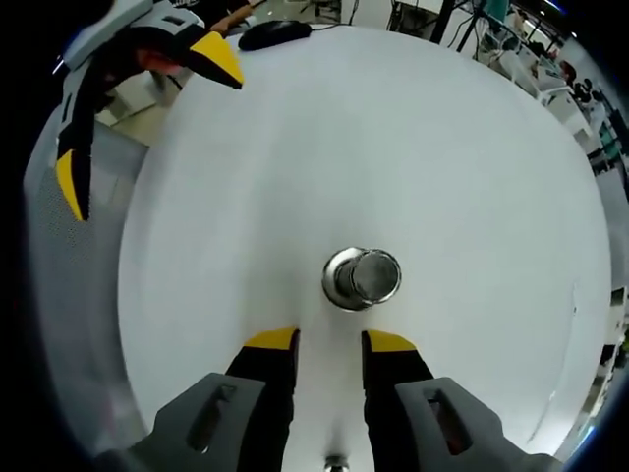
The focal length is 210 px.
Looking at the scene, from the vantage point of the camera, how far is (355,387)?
0.371 feet

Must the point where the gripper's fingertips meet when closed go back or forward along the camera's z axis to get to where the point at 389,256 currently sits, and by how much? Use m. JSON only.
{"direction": "back", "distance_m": 0.060}

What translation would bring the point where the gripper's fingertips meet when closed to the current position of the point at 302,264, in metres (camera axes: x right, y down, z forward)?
(-0.016, -0.047, 0.006)

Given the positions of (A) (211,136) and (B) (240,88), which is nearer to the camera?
(B) (240,88)

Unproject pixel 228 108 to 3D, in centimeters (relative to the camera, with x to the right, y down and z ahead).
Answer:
(-9.3, -13.1, 16.3)

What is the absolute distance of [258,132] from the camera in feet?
0.51

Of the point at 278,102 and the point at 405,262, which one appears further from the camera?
the point at 278,102

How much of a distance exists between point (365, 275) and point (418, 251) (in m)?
0.09

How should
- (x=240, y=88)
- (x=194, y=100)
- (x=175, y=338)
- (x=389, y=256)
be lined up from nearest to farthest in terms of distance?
(x=389, y=256) < (x=240, y=88) < (x=175, y=338) < (x=194, y=100)

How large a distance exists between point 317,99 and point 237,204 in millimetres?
120

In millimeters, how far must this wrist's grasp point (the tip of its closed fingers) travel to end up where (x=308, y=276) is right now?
41

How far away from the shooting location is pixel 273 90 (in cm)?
16.6

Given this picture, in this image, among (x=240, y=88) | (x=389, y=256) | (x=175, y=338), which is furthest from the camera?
(x=175, y=338)

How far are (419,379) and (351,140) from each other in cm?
16.0

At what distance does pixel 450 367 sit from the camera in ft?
0.37

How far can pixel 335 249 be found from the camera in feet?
0.44

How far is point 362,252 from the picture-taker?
0.13 m

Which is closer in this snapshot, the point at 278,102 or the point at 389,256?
the point at 389,256

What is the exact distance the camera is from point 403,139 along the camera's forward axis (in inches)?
5.95

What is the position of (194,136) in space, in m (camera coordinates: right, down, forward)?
(-0.124, -0.102, 0.157)

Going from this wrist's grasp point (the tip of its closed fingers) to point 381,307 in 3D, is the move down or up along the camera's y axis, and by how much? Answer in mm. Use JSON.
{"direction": "up", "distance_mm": 19}

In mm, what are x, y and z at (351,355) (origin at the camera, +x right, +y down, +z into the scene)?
(19, 74, 118)

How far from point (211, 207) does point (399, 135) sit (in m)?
0.16

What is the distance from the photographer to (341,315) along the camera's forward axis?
124mm

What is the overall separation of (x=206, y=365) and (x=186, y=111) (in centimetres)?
25.5

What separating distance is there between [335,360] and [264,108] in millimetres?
212

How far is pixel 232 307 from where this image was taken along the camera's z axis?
0.411 ft
